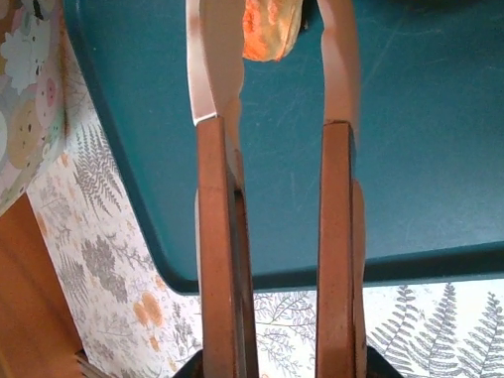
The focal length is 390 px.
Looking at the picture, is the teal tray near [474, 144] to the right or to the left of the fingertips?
right
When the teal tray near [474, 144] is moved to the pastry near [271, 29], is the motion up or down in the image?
up
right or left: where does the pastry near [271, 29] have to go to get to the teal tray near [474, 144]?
right
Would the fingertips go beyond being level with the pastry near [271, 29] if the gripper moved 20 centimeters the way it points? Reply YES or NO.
YES
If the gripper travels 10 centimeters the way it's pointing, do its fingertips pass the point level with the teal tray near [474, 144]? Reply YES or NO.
YES
